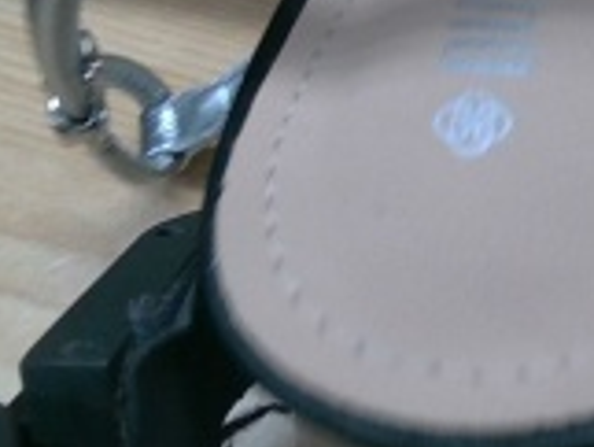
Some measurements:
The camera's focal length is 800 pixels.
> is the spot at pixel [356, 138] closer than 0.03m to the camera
no
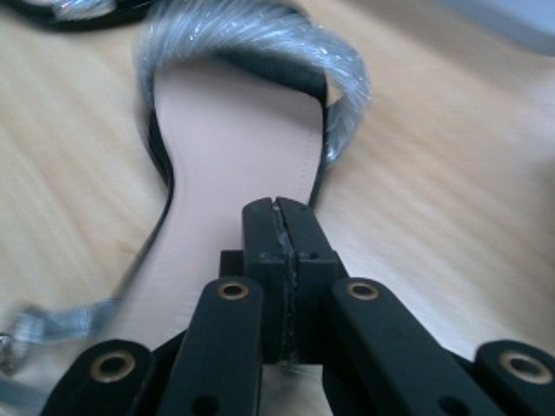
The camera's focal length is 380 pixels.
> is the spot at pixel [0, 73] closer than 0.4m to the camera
yes
